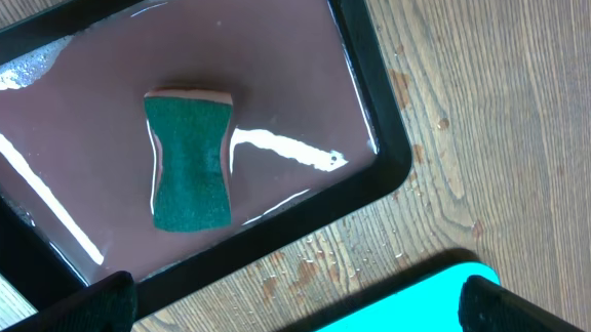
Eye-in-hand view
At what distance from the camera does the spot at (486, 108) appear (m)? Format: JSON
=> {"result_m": 0.28}
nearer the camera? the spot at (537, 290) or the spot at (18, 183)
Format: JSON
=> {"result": "spot at (18, 183)"}
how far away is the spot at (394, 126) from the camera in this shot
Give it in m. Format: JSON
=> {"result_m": 0.24}
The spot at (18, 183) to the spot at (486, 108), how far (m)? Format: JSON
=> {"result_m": 0.36}
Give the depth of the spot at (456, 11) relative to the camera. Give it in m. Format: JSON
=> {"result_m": 0.25}
